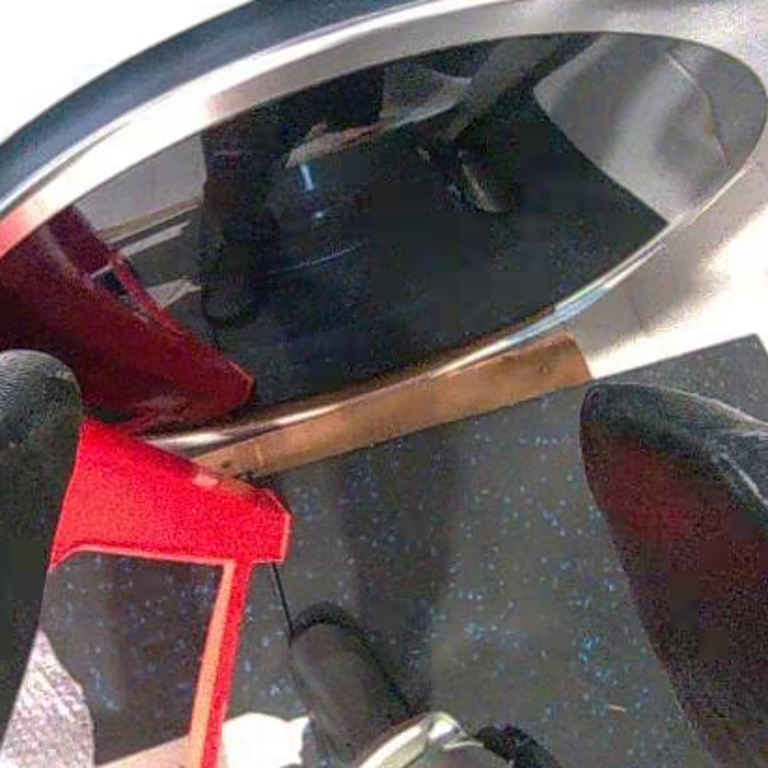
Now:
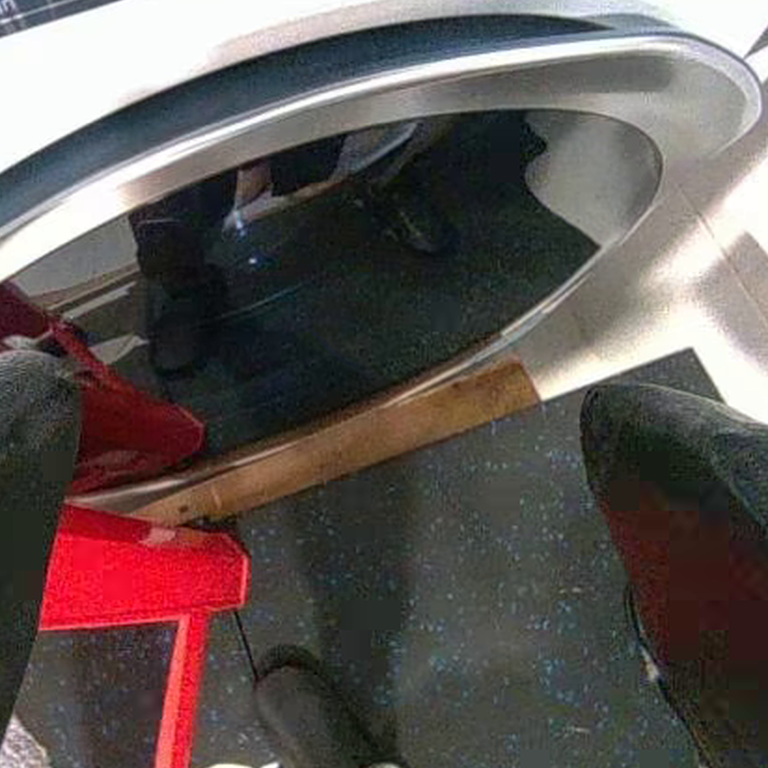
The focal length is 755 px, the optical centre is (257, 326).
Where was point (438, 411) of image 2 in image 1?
[488, 383]
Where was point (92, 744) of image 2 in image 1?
[126, 686]
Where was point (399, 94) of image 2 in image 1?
[512, 7]
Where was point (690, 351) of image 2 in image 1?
[754, 337]
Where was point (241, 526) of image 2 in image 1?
[284, 483]
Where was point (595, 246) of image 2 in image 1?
[663, 222]
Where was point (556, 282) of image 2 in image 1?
[619, 256]
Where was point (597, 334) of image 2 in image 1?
[656, 315]
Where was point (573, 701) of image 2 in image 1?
[611, 680]
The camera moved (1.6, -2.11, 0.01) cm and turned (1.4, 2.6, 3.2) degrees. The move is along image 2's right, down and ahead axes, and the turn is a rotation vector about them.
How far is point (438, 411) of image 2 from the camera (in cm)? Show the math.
Same point in image 1: (488, 383)
Lens distortion: small
Without the rotation = (488, 383) rotated by (-1.4, -2.6, -3.2) degrees = (455, 389)
Shift in y = 389 − 411 = -22 px
Pixels from centre = 389 − 326 = 63 px
Depth = (focal length × move down − pixels from centre × move ahead) ÷ shift = (755 × (-2.11) − 63 × 0.01) ÷ (-22) = (-1593.05 − 0.63) ÷ (-22) = -1593.68 ÷ (-22) = 72.4 cm
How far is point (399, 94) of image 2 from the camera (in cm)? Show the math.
Same point in image 1: (512, 7)
Lens distortion: small
Without the rotation = (512, 7) rotated by (-1.4, -2.6, -3.2) degrees = (455, 20)
Shift in y = 20 − 94 = -74 px
Pixels from centre = 20 − 326 = -306 px
Depth = (focal length × move down − pixels from centre × move ahead) ÷ shift = (755 × (-2.11) − (-306) × 0.01) ÷ (-74) = (-1593.05 − (-3.06)) ÷ (-74) = -1589.99 ÷ (-74) = 21.5 cm
